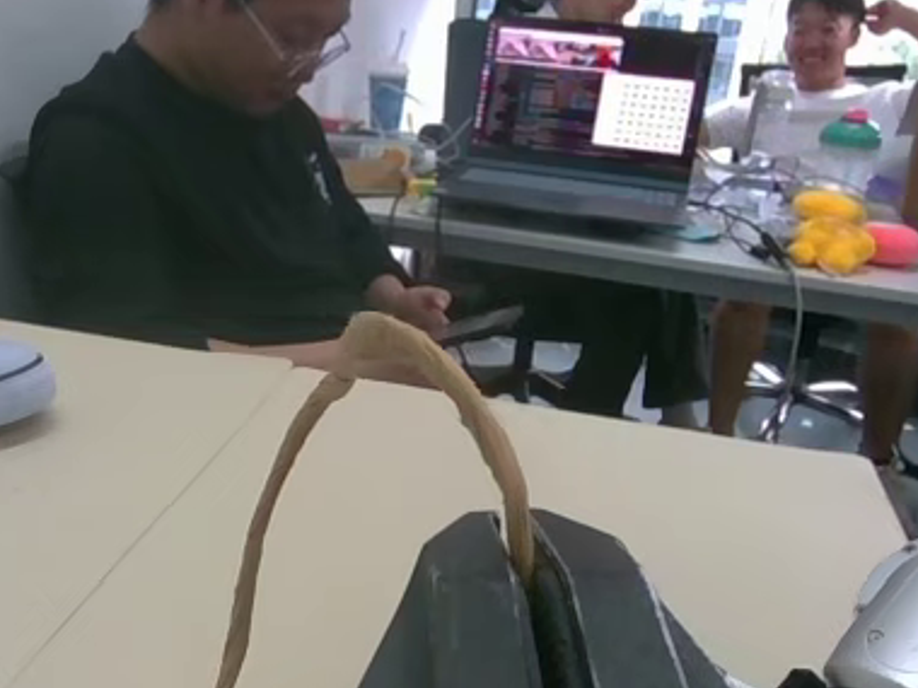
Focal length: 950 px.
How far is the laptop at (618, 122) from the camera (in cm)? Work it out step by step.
True size ~ 30.7 cm
Edge pixels: (474, 107), (700, 132)
Size in the image = sqrt((700 - 474)**2 + (132 - 107)**2) = 227 px
Distance from the camera = focal length * true size / size in the image = 950 * 30.7 / 227 = 128.5 cm
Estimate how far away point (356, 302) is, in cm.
104.0
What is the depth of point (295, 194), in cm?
99.5
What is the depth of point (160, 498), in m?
0.517
